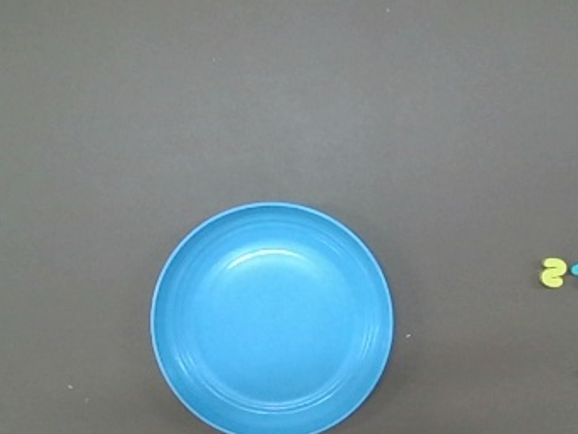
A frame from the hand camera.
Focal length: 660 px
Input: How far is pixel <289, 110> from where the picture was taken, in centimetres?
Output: Roughly 55.9 cm.
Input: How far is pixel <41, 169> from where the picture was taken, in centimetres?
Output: Roughly 56.4 cm.
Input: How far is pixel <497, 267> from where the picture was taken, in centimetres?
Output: Roughly 54.8 cm.
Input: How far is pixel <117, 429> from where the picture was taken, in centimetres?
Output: Roughly 55.6 cm.
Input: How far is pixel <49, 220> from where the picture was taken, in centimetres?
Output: Roughly 56.3 cm.
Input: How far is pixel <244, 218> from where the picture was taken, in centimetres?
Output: Roughly 54.2 cm.
